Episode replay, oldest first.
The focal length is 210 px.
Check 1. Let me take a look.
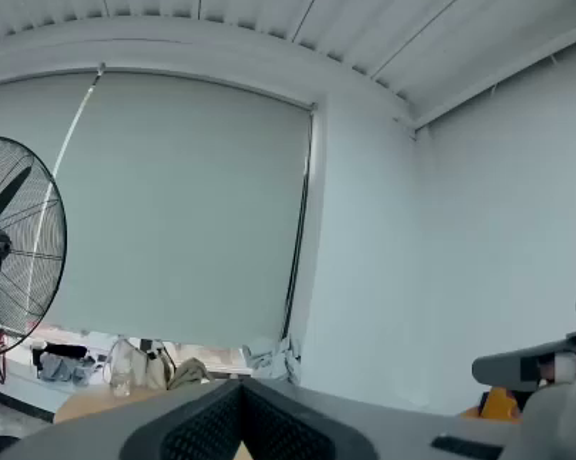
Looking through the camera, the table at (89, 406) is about 412 mm away.
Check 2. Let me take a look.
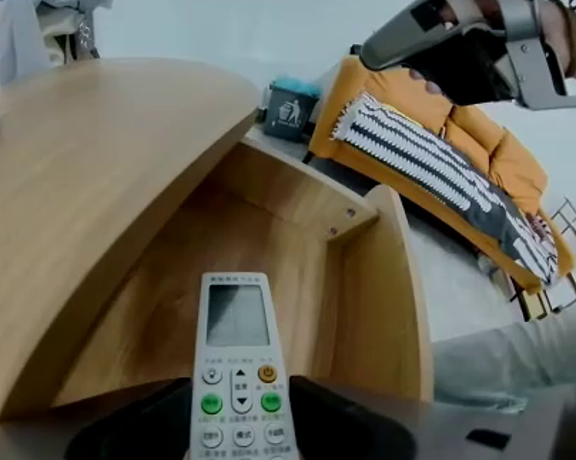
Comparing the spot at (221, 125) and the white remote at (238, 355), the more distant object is the spot at (221, 125).
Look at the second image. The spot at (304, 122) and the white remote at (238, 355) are 1321 mm apart.
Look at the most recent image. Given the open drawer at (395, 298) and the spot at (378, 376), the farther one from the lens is the open drawer at (395, 298).
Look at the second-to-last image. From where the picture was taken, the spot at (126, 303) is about 960 mm away.
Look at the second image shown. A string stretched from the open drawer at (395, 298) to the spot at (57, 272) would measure 180 mm.
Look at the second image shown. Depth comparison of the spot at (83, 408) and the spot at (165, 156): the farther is the spot at (165, 156).
